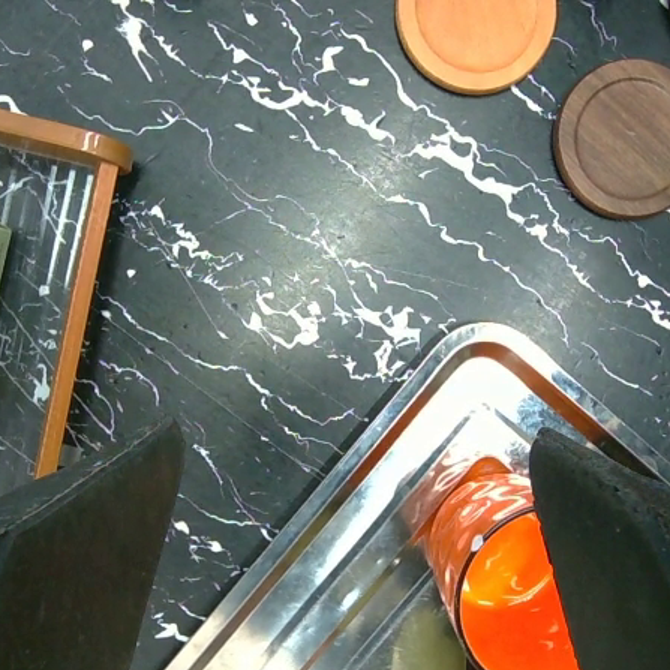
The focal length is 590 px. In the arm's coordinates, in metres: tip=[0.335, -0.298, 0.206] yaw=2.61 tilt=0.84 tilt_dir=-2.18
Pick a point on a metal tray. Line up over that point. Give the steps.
Metal tray: pixel (296, 645)
Spot straight below the gripper: (329, 386)
Gap right in the image ≈ -0.018 m
Gap up in the image ≈ -0.152 m
Image right, in the arm's axes = (cos(yaw), sin(yaw)) = (cos(2.61), sin(2.61)) = (-0.862, 0.507)
Image up, in the arm's axes = (-sin(yaw), cos(yaw)) = (-0.507, -0.862)
Move = gap right · image right + gap up · image up = -0.018 · (-0.862, 0.507) + (-0.152) · (-0.507, -0.862) = (0.093, 0.122) m
Target = tip + move = (0.335, -0.298) + (0.093, 0.122) = (0.428, -0.176) m
Length of the move = √(0.093² + 0.122²) = 0.153 m
Lined up to begin with (within 0.02 m)? 0.153 ≥ 0.02, so no
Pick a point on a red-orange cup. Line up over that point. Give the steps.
Red-orange cup: pixel (517, 591)
Spot straight below the gripper: (329, 386)
Gap right in the image ≈ 0.104 m
Gap up in the image ≈ -0.112 m
Image right, in the arm's axes = (cos(yaw), sin(yaw)) = (cos(2.61), sin(2.61)) = (-0.862, 0.507)
Image up, in the arm's axes = (-sin(yaw), cos(yaw)) = (-0.507, -0.862)
Move = gap right · image right + gap up · image up = 0.104 · (-0.862, 0.507) + (-0.112) · (-0.507, -0.862) = (-0.033, 0.149) m
Target = tip + move = (0.335, -0.298) + (-0.033, 0.149) = (0.302, -0.149) m
Length of the move = √((-0.033)² + 0.149²) = 0.153 m
Lined up to begin with (within 0.02 m)? 0.153 ≥ 0.02, so no
